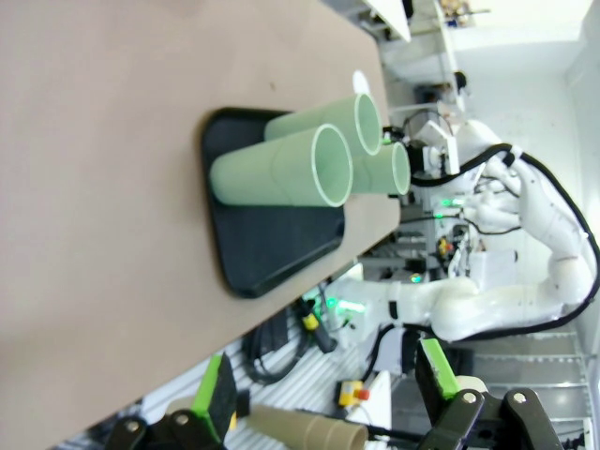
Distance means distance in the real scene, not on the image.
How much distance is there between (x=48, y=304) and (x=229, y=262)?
0.779 feet

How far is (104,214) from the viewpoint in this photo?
29.9 cm

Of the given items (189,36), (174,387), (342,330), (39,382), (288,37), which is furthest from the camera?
(342,330)

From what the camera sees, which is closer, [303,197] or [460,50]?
[303,197]

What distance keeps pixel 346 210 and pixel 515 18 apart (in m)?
3.705

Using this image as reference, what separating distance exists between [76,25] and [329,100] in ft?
1.707

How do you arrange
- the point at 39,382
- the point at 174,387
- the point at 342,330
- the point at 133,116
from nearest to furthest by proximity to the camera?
the point at 39,382, the point at 133,116, the point at 174,387, the point at 342,330

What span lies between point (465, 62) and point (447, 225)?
2.423 metres

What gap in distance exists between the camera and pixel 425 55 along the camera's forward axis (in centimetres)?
311.9

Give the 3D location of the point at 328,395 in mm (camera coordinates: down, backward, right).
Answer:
(493, -942, 86)

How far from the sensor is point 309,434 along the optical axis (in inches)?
22.12

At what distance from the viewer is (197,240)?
39.9cm

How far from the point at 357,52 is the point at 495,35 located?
322.0 centimetres

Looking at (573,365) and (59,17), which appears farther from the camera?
(573,365)

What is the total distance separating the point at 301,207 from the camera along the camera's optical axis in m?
0.579

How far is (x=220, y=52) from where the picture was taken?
424mm

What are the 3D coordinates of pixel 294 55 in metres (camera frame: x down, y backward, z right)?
(-0.323, -0.575, -0.009)

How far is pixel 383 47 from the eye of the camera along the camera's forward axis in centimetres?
325.5

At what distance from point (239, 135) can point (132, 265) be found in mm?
233

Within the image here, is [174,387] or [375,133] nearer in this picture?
[375,133]

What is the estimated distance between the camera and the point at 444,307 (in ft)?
2.512

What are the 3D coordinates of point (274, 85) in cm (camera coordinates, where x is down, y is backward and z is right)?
(-23.7, -52.5, -4.2)

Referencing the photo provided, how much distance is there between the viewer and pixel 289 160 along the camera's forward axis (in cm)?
33.4
